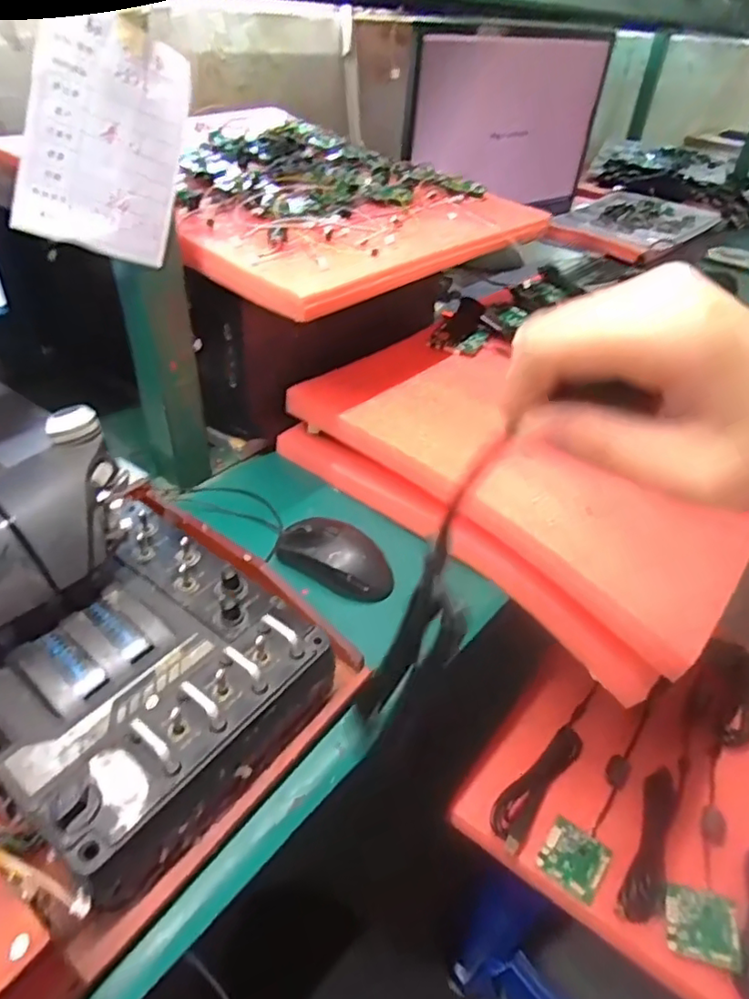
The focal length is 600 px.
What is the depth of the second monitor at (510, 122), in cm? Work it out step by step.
Opposite edges: (413, 118), (594, 118)
Real span ≈ 35.0 cm
Span in the image = 594 - 413 = 181 px
Depth = focal length × real span / span in the image = 600 × 35.0 / 181 = 116.0 cm
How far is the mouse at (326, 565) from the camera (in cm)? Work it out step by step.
Opposite edges: (284, 529), (392, 591)
Real span ≈ 11.2 cm
Span in the image = √((392 - 284)² + (591 - 529)²) = 125 px
Depth = focal length × real span / span in the image = 600 × 11.2 / 125 = 53.8 cm
